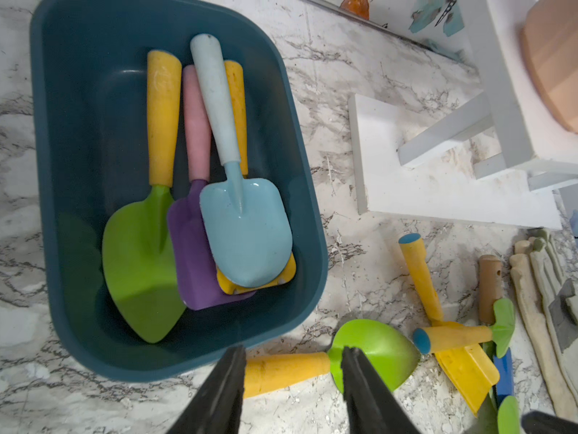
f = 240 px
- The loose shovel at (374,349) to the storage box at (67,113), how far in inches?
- 12.6 inches.
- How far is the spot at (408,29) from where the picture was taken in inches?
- 17.5 inches.
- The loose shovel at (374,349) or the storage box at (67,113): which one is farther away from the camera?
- The loose shovel.
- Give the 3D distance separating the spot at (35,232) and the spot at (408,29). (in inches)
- 22.9 inches.
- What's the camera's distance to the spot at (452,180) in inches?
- 14.1 inches.
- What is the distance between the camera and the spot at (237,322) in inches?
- 7.4 inches.
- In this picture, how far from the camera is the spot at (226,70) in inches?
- 8.9 inches.
